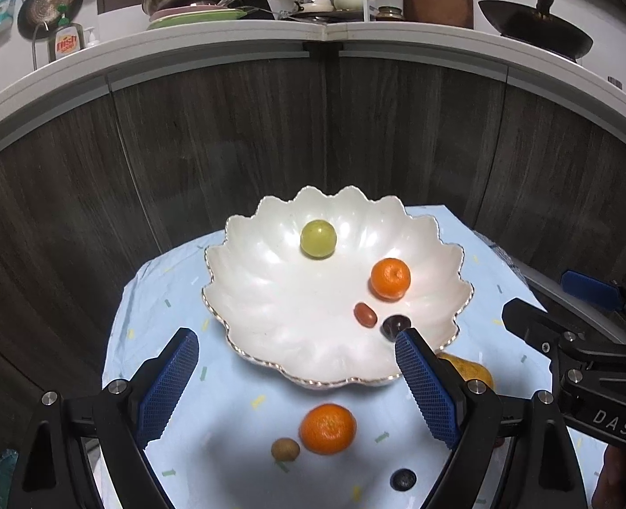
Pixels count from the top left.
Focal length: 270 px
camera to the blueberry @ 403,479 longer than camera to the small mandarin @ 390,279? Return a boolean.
false

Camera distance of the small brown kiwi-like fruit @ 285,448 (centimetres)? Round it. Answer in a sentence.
The z-distance from the camera to the small brown kiwi-like fruit @ 285,448 is 17 centimetres.

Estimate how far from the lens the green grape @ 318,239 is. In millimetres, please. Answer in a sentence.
Looking through the camera, the green grape @ 318,239 is about 338 millimetres away.

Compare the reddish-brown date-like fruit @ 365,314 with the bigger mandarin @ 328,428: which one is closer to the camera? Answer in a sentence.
Between the bigger mandarin @ 328,428 and the reddish-brown date-like fruit @ 365,314, the nearer to the camera turns out to be the bigger mandarin.

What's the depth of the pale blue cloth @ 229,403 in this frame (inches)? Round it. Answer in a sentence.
In this image, the depth of the pale blue cloth @ 229,403 is roughly 8 inches.

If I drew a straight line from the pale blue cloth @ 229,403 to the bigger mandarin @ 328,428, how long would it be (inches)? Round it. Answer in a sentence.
The distance separating the pale blue cloth @ 229,403 and the bigger mandarin @ 328,428 is roughly 4 inches.

